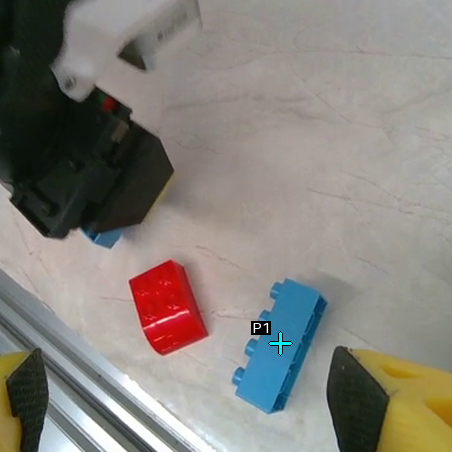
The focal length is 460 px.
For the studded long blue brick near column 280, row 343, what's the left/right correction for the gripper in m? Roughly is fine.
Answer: 0.05 m right
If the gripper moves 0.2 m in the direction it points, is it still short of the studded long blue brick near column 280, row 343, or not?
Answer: nope
